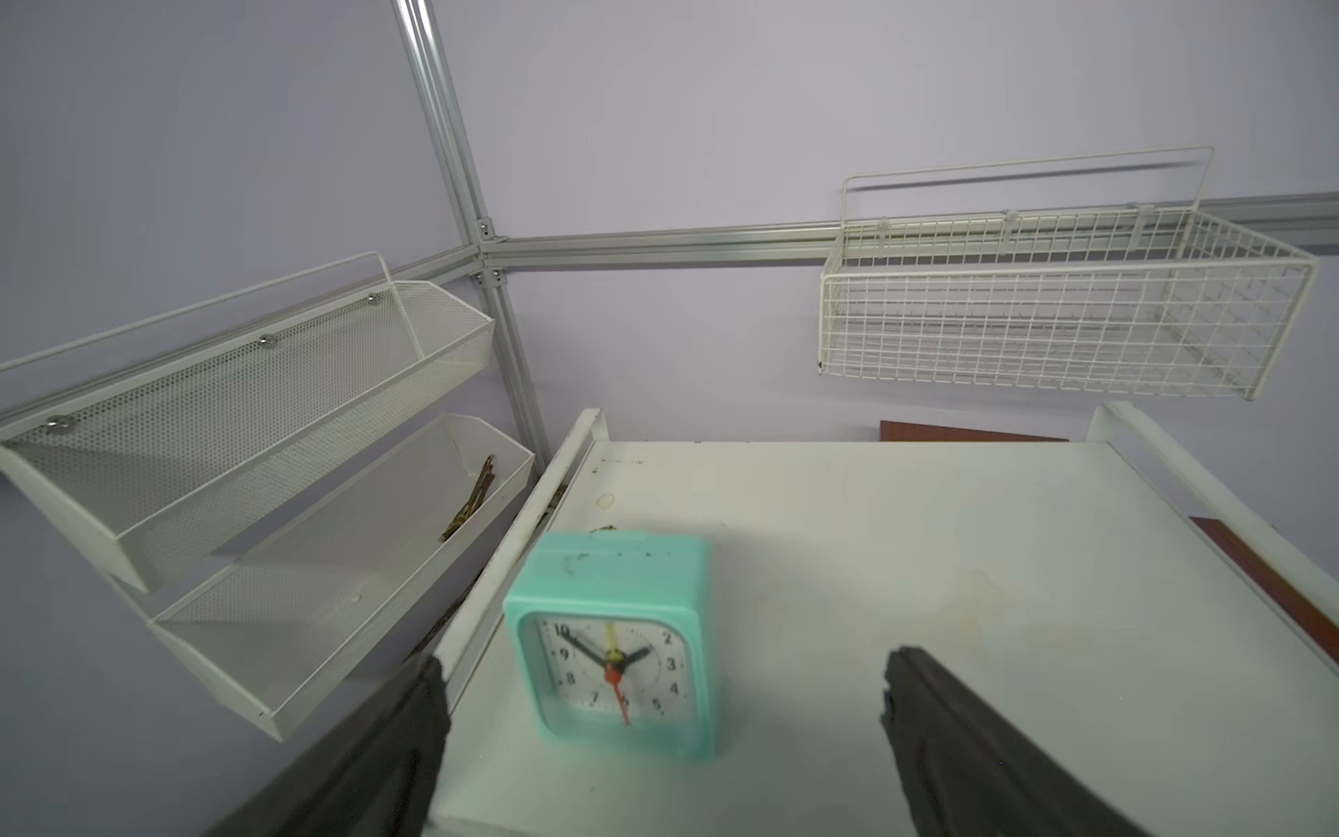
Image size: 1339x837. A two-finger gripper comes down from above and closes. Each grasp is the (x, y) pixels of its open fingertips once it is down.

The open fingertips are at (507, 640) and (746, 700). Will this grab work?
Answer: Yes

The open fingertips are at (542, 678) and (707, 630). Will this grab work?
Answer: No

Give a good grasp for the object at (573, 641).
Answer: [[509, 654], [740, 609]]

